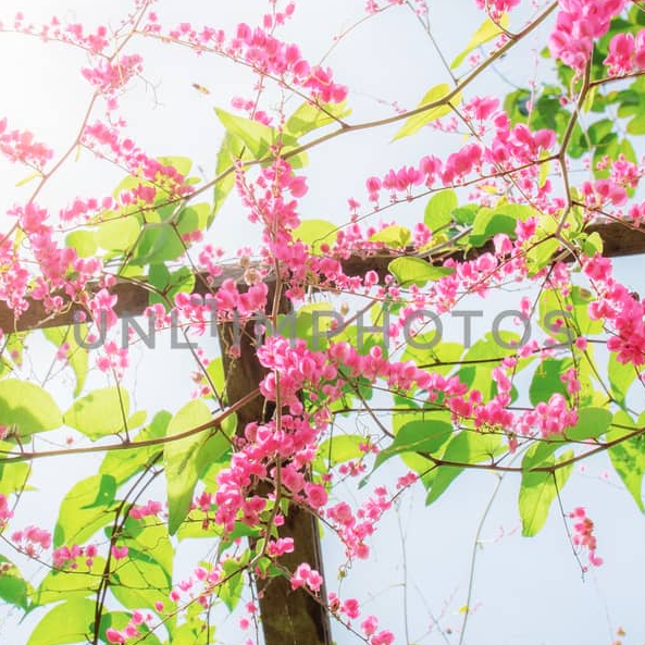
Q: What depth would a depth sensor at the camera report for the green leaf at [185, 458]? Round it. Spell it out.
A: four feet
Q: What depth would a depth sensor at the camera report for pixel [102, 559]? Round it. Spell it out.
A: four feet
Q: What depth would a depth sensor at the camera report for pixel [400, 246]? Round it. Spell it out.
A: four feet
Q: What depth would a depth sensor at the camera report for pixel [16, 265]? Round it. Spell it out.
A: four feet
